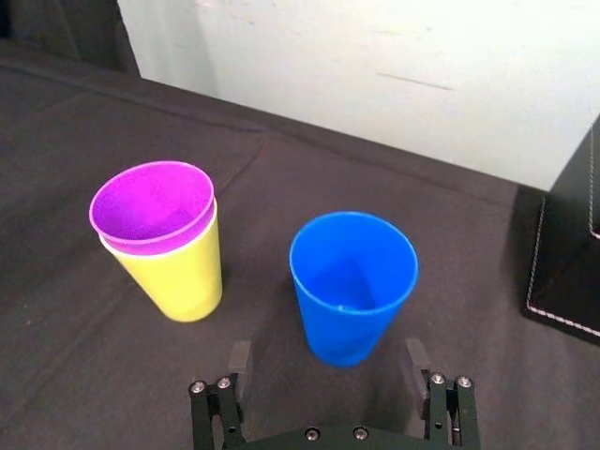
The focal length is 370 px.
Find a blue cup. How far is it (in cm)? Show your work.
Position in the image: (352, 262)
Opposite edges: (305, 335), (382, 220)
Apparent size = √((382 − 305)² + (335 − 220)²) = 138 px
Real size ≈ 8.0 cm
Depth = focal length × real size / apparent size = 370 × 8.0 / 138 = 21.4 cm
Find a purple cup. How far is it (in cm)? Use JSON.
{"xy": [155, 206], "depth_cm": 22.9}
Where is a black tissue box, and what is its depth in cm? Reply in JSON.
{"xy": [563, 290], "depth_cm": 22.2}
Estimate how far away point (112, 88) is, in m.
0.47
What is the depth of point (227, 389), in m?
0.15
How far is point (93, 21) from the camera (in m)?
0.65
